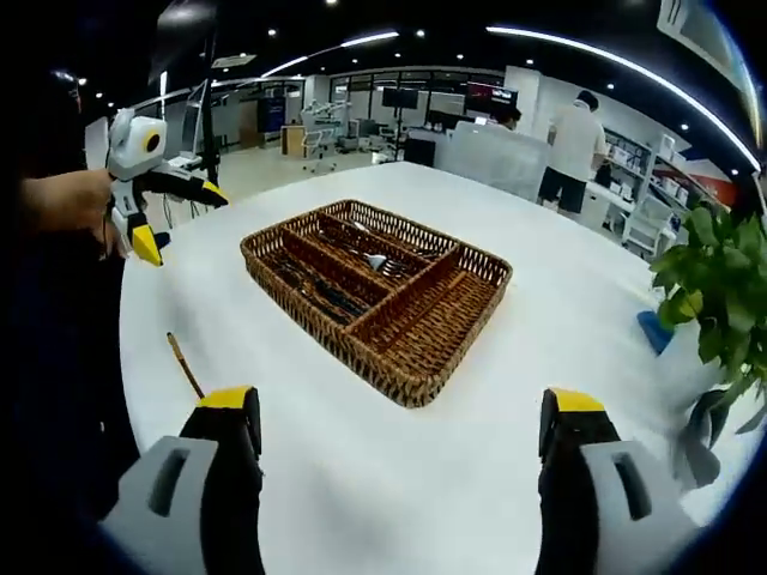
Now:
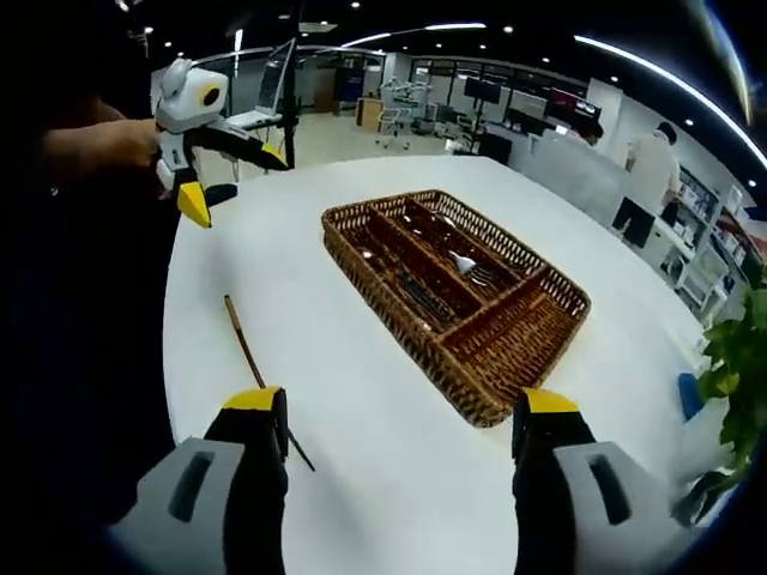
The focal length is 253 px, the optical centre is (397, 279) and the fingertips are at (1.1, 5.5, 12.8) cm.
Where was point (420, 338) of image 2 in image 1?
[332, 333]
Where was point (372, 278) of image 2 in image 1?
[284, 290]
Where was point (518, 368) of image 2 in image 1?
[444, 345]
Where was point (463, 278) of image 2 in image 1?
[374, 273]
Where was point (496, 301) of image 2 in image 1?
[404, 286]
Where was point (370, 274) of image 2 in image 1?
[283, 287]
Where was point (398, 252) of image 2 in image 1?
[313, 263]
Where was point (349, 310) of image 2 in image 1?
[273, 325]
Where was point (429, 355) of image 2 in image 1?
[344, 347]
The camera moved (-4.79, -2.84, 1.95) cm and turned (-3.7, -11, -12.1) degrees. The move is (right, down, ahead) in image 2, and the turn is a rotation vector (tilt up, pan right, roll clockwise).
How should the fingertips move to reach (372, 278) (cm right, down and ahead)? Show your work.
In image 1: (284, 290)
Lens distortion: too large to triangulate
Estimated depth ≈ 27.8 cm
Right of the camera = (x - centre x) * depth / focal length = (372 - 397) * 27.8 / 253 = -2.7 cm
Down from the camera = (y - centre y) * depth / focal length = (278 - 279) * 27.8 / 253 = -0.1 cm
Offset = (right, down, depth) - fingertips = (-2.7, -0.1, 27.8) - (1.1, 5.5, 12.8) = (-3.8, -5.6, 15.0) cm
Between the fingers? no
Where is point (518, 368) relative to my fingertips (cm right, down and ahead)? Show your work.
In image 1: (444, 345)
Lens distortion: too large to triangulate
Estimated depth ≈ 25.6 cm
Right of the camera ≈ 13.9 cm
Down from the camera ≈ 10.3 cm
Offset = (right, down, depth) - fingertips = (13.9, 10.3, 25.6) - (1.1, 5.5, 12.8) = (12.8, 4.8, 12.8) cm
Between the fingers? no
